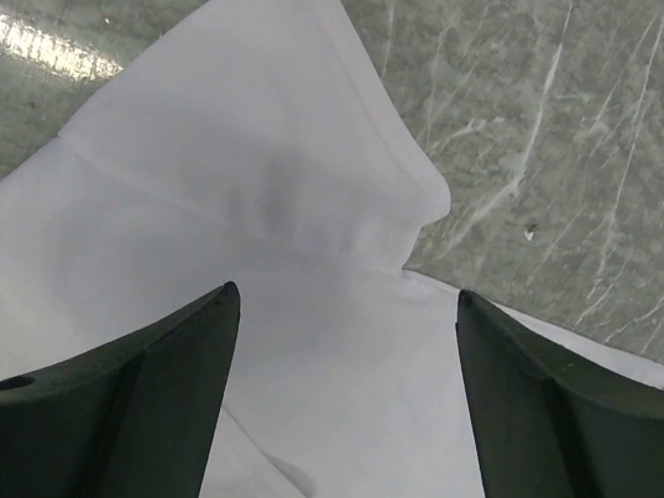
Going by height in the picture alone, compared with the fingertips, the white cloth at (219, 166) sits higher.
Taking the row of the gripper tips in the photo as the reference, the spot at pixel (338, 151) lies above it.
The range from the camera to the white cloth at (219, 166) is 23.4 cm.
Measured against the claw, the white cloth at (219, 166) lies left.
